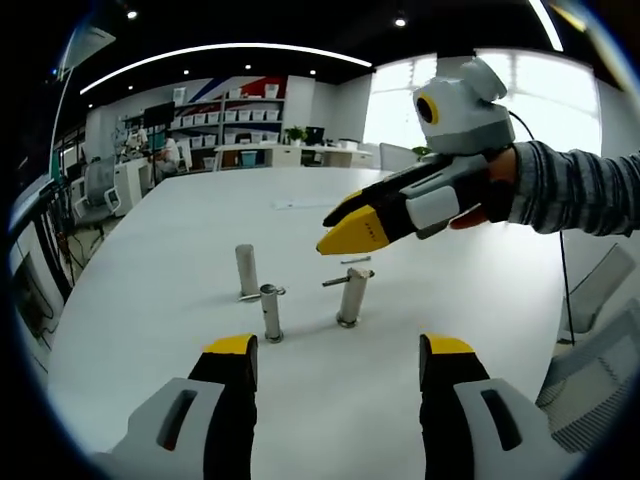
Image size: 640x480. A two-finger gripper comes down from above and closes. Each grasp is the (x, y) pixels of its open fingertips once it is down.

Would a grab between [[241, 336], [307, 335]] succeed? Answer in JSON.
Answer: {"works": false, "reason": "misses"}

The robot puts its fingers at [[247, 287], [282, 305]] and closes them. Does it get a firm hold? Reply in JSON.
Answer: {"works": false, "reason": "finger_hits_object"}

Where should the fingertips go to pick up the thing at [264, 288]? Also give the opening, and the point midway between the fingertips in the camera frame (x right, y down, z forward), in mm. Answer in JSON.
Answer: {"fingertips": [[251, 302], [297, 326]], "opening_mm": 50, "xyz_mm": [-52, 60, 171]}

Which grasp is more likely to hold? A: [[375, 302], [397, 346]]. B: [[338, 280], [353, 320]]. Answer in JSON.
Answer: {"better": "B", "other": "finger_hits_object"}

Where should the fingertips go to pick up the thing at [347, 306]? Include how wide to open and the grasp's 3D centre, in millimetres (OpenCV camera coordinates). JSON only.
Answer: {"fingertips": [[311, 304], [375, 293]], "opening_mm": 68, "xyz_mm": [12, 51, 197]}

